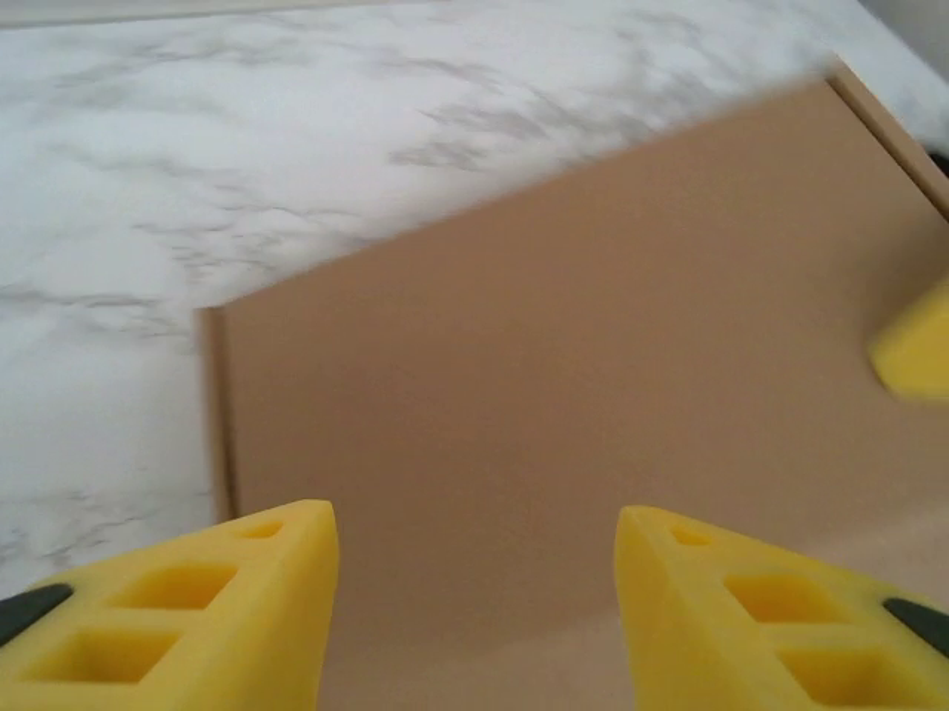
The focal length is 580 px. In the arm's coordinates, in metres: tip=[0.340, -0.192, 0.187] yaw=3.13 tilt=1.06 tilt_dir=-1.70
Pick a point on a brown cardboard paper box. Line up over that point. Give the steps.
Brown cardboard paper box: at (641, 329)
Where the gripper would land: (410, 611)
Gap right in the picture ≈ 0.073 m
Gap up in the picture ≈ 0.093 m
Picture right, in the arm's axes = (cos(yaw), sin(yaw)) = (cos(3.13), sin(3.13)) = (-1.000, 0.012)
Picture up, in the arm's axes = (-sin(yaw), cos(yaw)) = (-0.012, -1.000)
Move = gap right × picture right + gap up × picture up = 0.073 × (-1.000, 0.012) + 0.093 × (-0.012, -1.000) = (-0.074, -0.092) m
New position = tip + move = (0.340, -0.192) + (-0.074, -0.092) = (0.266, -0.284) m
Length of the move = √((-0.074)² + (-0.092)²) = 0.118 m
Lined up to begin with (within 0.02 m)? 0.118 ≥ 0.02, so no
